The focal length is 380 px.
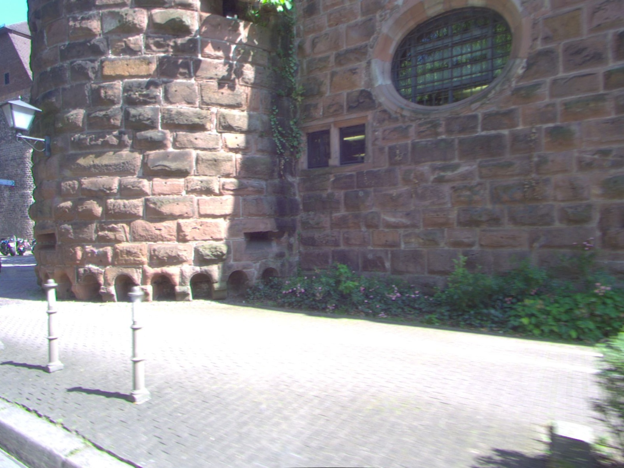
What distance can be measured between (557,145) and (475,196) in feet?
4.67

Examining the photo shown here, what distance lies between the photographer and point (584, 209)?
572 centimetres

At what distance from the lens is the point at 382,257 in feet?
24.9

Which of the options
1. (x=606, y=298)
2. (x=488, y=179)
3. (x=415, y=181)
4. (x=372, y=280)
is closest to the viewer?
(x=606, y=298)

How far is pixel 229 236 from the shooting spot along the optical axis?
7.82 metres

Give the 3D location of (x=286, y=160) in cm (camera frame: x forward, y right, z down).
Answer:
(847, -55, -156)

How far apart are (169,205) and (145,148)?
1155 millimetres

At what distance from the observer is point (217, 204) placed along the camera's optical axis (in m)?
7.69

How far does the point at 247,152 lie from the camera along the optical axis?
26.2 ft

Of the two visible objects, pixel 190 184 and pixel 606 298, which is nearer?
pixel 606 298

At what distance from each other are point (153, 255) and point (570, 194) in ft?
24.1

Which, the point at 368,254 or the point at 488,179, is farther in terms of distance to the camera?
the point at 368,254

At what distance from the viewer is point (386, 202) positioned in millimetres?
7533

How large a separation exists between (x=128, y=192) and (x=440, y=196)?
19.3 ft

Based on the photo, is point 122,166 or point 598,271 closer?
point 598,271

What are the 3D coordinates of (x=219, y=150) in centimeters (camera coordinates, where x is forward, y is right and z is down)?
(777, -183, -160)

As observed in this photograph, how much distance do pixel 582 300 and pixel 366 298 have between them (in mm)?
3239

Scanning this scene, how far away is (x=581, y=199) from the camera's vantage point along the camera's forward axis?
18.9ft

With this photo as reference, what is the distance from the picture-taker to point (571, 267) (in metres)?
5.77

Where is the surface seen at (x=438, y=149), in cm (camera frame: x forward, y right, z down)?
(698, 233, -150)

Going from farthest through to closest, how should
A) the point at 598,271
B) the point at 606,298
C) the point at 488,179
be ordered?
1. the point at 488,179
2. the point at 598,271
3. the point at 606,298

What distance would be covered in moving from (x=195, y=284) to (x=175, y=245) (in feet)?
3.16

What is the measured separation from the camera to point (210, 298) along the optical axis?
7868 millimetres
